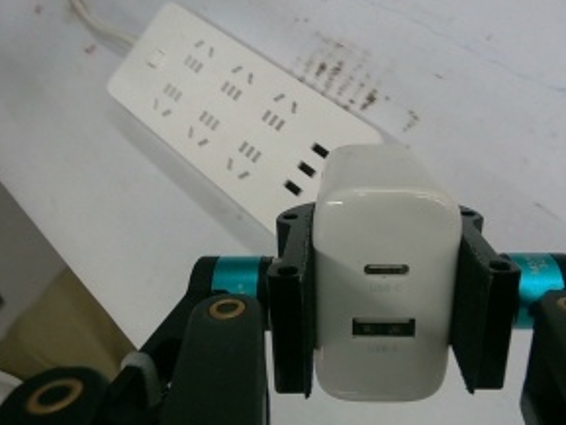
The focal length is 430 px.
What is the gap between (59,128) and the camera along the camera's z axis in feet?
1.314

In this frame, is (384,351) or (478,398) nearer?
(384,351)

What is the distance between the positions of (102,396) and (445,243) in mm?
66

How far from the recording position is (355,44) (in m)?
0.296

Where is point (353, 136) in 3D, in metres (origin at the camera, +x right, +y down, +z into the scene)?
(0.042, -0.045, 0.250)

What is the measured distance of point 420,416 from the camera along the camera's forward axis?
0.228m

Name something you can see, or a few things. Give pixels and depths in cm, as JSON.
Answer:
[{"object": "usb charger", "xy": [388, 273], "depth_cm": 8.9}]

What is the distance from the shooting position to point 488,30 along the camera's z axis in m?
0.258

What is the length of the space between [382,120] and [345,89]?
0.037 m

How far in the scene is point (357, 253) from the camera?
0.089m

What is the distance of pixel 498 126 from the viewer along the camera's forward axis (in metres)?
0.243

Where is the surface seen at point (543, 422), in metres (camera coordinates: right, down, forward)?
(0.042, 0.034, 0.064)

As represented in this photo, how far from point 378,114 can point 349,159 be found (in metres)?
0.173

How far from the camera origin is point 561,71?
0.769 ft

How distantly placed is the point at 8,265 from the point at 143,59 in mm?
1287

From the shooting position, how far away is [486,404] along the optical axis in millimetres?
216

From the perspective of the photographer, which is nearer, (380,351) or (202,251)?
(380,351)

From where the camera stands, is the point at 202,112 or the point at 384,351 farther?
the point at 202,112
